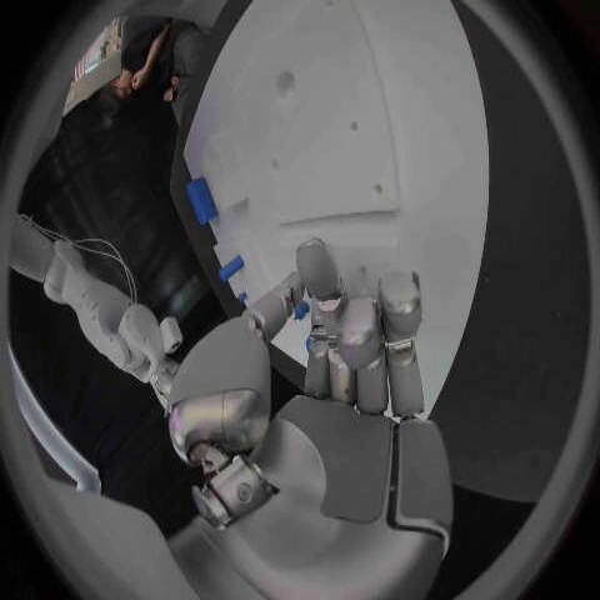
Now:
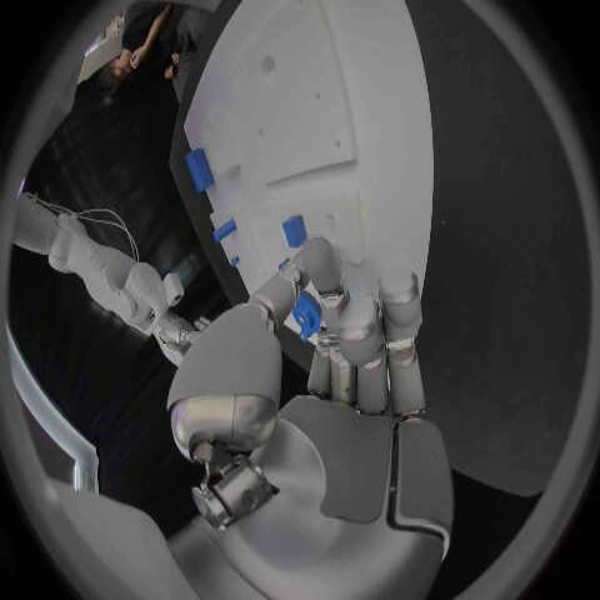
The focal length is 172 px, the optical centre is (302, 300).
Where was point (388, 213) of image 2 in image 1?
[429, 270]
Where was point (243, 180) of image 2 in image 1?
[252, 216]
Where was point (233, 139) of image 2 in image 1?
[240, 169]
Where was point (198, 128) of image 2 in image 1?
[199, 154]
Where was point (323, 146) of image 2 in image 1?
[358, 189]
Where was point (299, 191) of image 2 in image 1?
[322, 237]
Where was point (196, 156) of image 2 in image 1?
[198, 185]
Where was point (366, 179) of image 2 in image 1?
[408, 231]
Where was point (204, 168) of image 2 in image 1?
[207, 199]
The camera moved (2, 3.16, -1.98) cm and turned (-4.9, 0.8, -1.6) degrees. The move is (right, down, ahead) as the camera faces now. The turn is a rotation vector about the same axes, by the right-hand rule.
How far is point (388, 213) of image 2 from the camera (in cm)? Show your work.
Match in image 1: (429, 270)
Lens distortion: too large to triangulate
Depth ~ 11.7 cm
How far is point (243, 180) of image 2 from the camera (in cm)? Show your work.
Match in image 1: (252, 216)
Lens distortion: too large to triangulate
Depth ~ 20.5 cm
